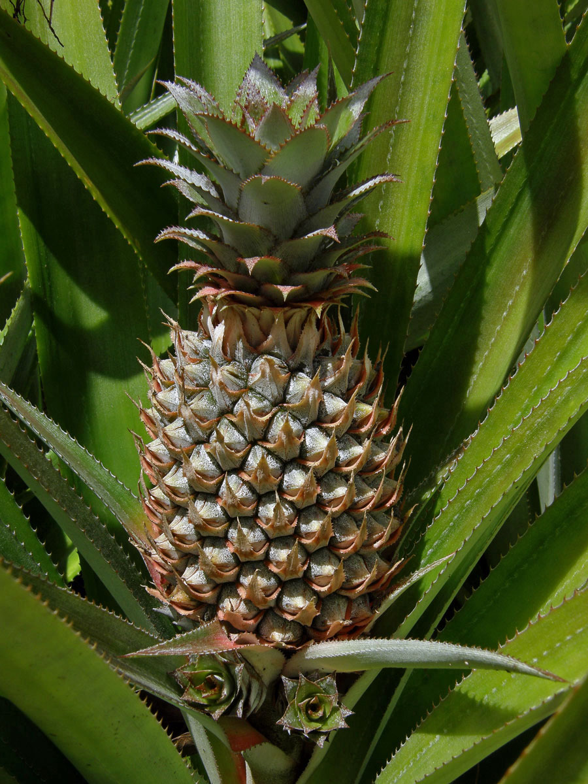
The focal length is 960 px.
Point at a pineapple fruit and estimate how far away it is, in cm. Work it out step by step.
Pixel: (270, 381)
Opposite edges: (255, 56), (274, 644)
Span in the image = √((274 − 255)² + (644 − 56)²) = 588 px
True span ≈ 27.4 cm
Depth = focal length × true span / span in the image = 960 × 27.4 / 588 = 44.7 cm
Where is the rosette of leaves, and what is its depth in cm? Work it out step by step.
Pixel: (313, 707)
Opposite edges: (282, 675), (332, 729)
Span in the image = √((332 − 282)² + (729 − 675)²) = 74 px
True span ≈ 3.4 cm
Depth = focal length × true span / span in the image = 960 × 3.4 / 74 = 44.1 cm
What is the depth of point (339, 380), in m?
0.452
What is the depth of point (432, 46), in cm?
49.0
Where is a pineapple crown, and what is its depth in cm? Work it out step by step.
Pixel: (274, 189)
Opposite edges: (257, 55), (285, 302)
Span in the image = √((285 − 257)² + (302 − 55)²) = 249 px
True span ≈ 11.4 cm
Depth = focal length × true span / span in the image = 960 × 11.4 / 249 = 44.0 cm
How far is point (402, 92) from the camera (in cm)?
50.2
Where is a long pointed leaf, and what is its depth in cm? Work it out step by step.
Pixel: (399, 656)
Opposite edges: (293, 656), (559, 679)
Span in the image = √((559 − 293)² + (679 − 656)²) = 267 px
True span ≈ 11.1 cm
Depth = focal length × true span / span in the image = 960 × 11.1 / 267 = 39.9 cm
